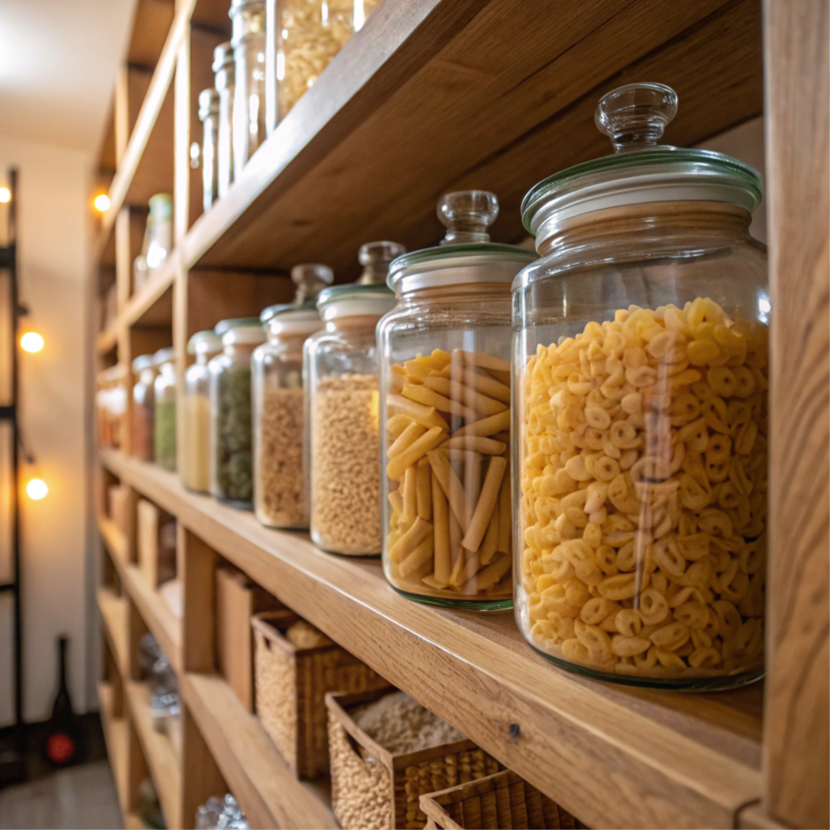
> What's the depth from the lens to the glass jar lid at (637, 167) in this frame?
489 mm.
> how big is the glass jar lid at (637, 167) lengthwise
111 mm.
